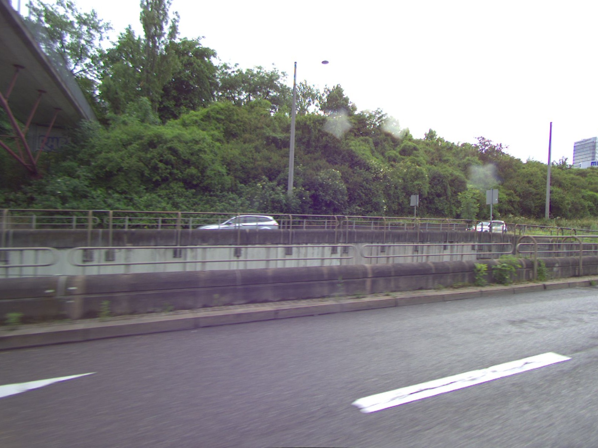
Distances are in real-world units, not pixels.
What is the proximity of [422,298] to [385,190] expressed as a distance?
2473cm

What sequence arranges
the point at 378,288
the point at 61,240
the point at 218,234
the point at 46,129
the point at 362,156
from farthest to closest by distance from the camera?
the point at 362,156 → the point at 46,129 → the point at 218,234 → the point at 61,240 → the point at 378,288

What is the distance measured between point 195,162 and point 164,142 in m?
2.18

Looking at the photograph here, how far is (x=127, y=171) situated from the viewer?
2245 cm

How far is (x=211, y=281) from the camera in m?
6.33

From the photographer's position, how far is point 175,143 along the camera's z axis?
77.5 feet

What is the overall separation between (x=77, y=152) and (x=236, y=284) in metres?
20.4

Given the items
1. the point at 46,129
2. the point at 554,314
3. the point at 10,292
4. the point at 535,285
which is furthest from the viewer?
the point at 46,129

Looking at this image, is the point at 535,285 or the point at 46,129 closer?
the point at 535,285

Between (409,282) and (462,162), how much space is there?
36805 mm

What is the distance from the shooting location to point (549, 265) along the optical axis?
10.7m

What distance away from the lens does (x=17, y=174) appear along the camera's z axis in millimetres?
21455

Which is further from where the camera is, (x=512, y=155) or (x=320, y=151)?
(x=512, y=155)

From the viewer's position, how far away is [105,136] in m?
23.1

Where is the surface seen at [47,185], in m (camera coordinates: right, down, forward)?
(-13.23, -1.96, 19.88)

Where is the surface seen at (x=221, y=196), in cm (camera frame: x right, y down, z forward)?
(-506, -175, 2432)

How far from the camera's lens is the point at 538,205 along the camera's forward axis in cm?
4217

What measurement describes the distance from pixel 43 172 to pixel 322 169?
1772 centimetres

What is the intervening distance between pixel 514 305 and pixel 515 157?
5645 cm

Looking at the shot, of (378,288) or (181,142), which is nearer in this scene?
(378,288)

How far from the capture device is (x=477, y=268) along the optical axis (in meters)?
9.15

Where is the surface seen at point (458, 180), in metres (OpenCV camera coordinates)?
(16.23, -4.28, 36.87)

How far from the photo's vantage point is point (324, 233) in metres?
17.6
